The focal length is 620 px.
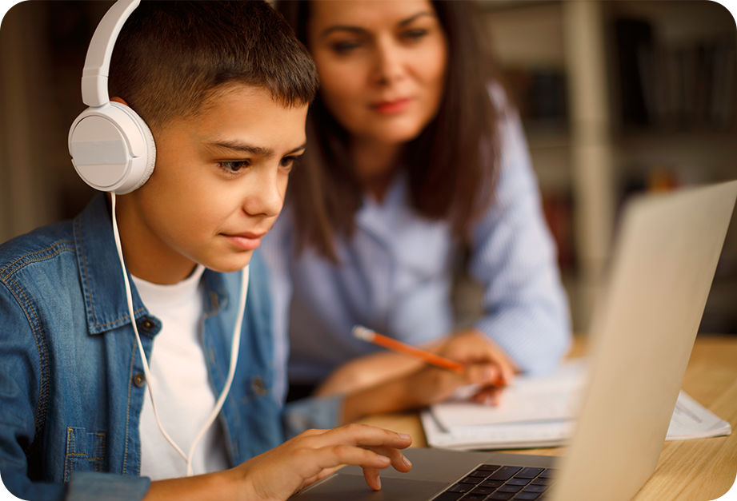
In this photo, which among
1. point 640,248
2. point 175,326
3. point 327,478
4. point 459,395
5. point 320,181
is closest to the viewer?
point 640,248

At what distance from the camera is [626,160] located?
2.58 m

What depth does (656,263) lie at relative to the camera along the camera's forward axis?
0.38m

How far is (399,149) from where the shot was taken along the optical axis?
1.33 metres

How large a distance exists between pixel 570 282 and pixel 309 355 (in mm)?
1436

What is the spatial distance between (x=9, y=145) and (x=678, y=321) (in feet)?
9.29

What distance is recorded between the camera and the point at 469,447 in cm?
75

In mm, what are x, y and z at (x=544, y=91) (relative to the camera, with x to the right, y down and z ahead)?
(681, -616, 2381)

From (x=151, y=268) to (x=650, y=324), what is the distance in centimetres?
59

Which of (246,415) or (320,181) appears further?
(320,181)

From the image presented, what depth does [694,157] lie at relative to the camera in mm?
2521

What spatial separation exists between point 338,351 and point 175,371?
608mm

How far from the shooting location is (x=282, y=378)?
3.97 feet

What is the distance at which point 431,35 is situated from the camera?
1.13 metres

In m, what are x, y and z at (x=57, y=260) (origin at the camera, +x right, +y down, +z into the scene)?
(-0.35, 0.01, 0.69)

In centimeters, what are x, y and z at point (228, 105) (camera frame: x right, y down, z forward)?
(-15, -16, 66)

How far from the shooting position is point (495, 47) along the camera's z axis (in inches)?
101

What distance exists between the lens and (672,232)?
39cm

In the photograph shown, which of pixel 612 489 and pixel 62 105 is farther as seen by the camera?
pixel 62 105

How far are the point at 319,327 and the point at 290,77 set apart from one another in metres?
0.77

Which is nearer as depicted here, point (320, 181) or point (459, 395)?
point (459, 395)

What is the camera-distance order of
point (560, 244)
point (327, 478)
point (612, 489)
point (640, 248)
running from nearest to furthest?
point (640, 248) < point (612, 489) < point (327, 478) < point (560, 244)

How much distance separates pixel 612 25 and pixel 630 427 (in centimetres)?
226
